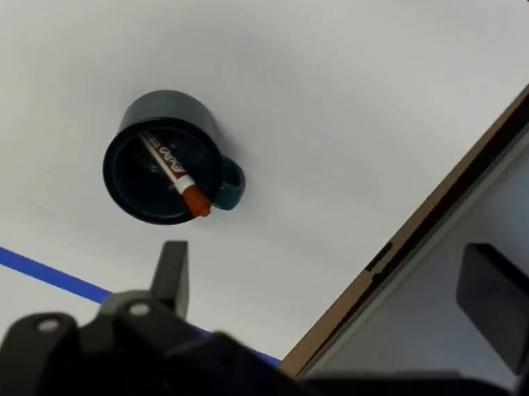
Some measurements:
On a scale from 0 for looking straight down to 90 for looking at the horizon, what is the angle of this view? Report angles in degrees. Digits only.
31
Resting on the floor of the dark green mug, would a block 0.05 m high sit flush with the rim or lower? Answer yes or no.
Yes.
